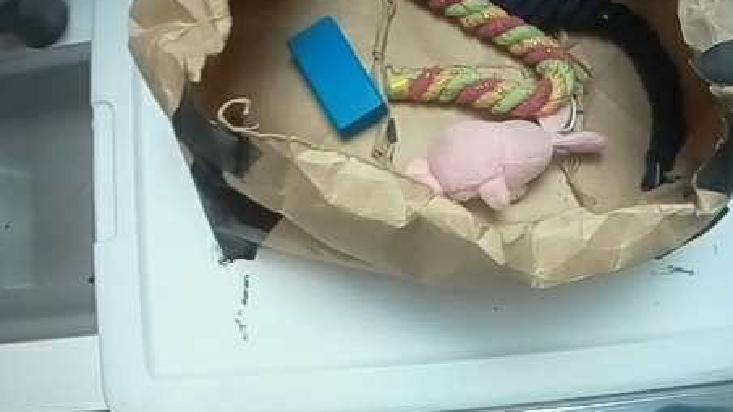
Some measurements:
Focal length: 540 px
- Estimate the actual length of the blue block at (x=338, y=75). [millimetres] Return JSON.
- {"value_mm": 67}
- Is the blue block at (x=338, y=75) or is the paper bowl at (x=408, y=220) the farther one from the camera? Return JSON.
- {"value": "blue block"}
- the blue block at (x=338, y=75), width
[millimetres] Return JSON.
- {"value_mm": 31}
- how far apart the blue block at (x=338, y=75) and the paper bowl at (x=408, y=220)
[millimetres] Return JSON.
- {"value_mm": 136}
